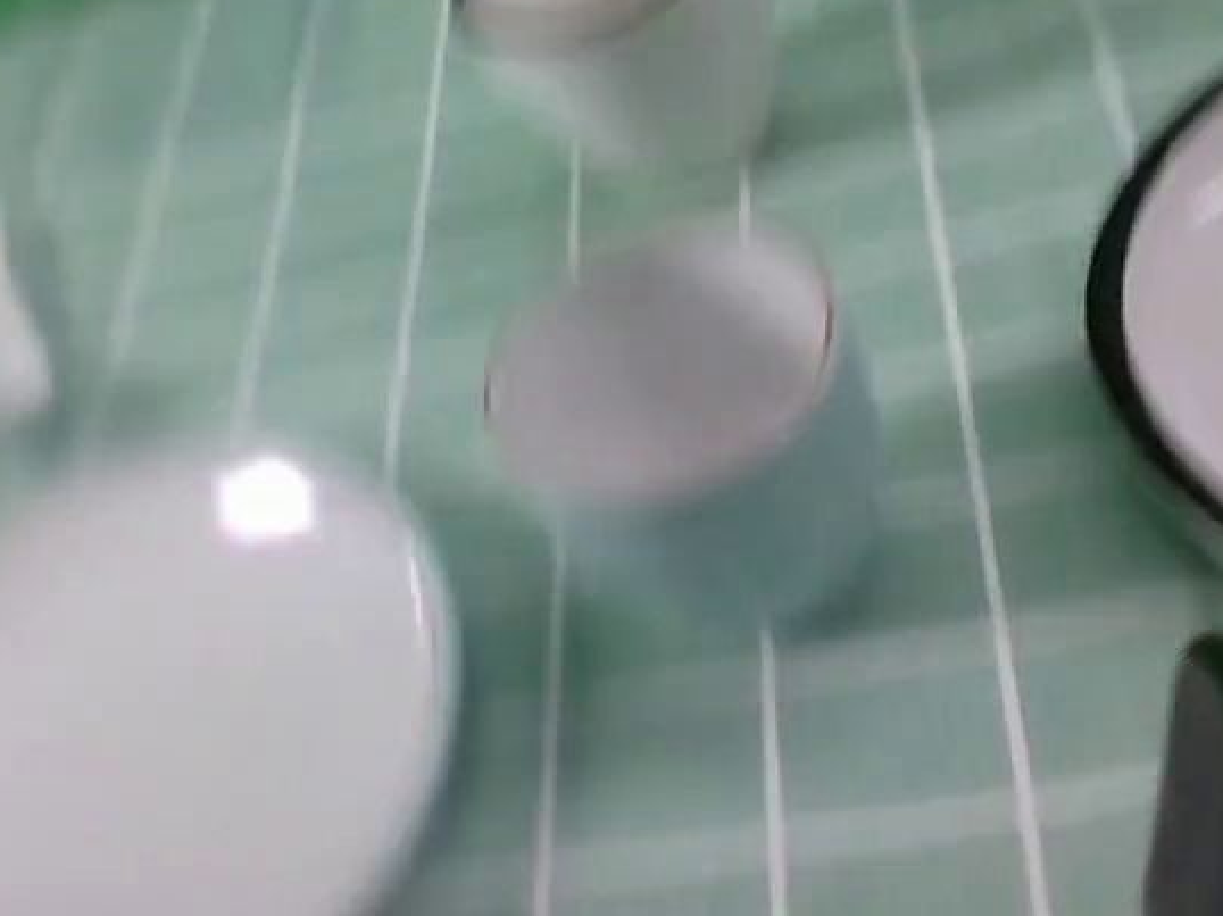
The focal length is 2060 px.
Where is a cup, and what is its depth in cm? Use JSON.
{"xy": [676, 401], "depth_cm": 44.4}
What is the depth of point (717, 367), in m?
0.444
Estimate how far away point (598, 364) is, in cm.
44.6
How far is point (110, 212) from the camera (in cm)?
63.1
